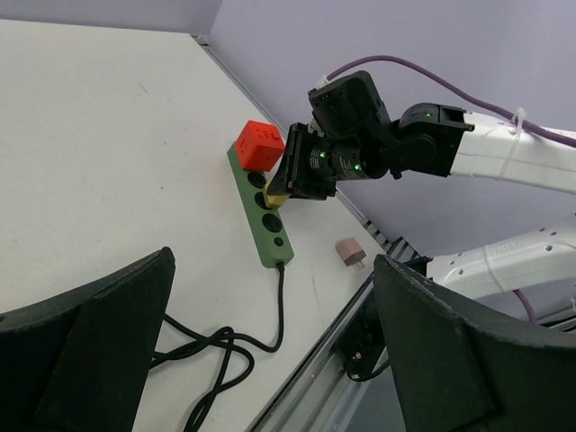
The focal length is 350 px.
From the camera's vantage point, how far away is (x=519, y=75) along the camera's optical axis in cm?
59.3

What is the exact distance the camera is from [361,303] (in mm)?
605

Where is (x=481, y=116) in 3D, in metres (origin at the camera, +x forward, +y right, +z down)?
(0.373, 0.209, -0.109)

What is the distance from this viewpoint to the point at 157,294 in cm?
13.1

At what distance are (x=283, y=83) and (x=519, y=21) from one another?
478mm

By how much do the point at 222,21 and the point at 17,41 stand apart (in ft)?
1.566

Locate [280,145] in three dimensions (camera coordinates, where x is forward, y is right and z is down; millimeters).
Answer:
(591, -11, -122)

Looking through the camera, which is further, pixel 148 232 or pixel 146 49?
pixel 146 49

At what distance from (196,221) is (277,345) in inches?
8.33

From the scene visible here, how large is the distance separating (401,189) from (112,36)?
2.189 ft

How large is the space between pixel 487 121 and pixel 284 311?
354mm

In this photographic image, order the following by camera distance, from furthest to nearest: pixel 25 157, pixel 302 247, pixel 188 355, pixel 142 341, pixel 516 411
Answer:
1. pixel 302 247
2. pixel 25 157
3. pixel 188 355
4. pixel 142 341
5. pixel 516 411

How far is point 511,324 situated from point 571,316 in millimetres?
762

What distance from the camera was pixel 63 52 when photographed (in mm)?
579

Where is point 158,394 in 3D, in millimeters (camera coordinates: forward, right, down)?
(364, -133, 184)

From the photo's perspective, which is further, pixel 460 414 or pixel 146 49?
pixel 146 49

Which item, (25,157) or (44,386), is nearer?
(44,386)

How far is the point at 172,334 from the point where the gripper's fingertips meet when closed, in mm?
311

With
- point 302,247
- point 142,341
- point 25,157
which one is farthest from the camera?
point 302,247

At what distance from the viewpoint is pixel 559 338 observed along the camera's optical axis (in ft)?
0.209

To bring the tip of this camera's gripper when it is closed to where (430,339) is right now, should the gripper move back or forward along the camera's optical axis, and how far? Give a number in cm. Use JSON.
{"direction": "back", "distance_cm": 5.9}

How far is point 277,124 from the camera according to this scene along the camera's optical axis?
86.0 cm

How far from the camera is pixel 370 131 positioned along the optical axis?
394 millimetres

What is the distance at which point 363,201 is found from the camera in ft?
2.756

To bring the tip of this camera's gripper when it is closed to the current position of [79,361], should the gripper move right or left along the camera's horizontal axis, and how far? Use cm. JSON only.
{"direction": "left", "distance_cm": 4.3}

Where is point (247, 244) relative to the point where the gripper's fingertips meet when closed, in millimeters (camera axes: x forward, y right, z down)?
(405, -55, 23)

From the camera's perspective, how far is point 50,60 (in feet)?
1.817
